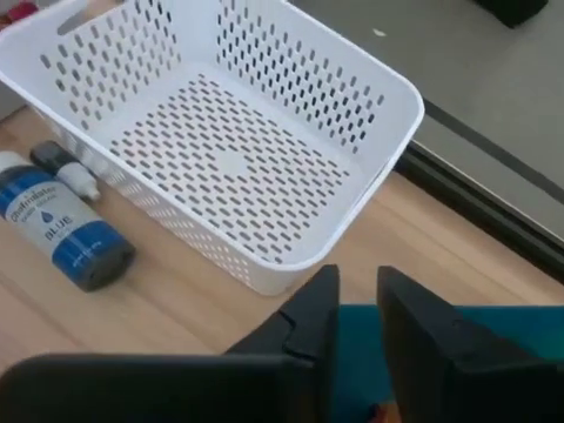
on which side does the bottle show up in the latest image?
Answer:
Left
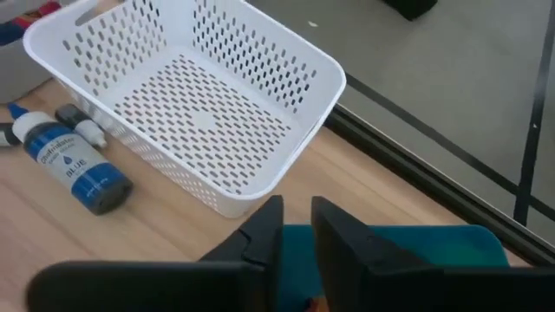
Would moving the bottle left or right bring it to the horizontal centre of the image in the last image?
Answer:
Right
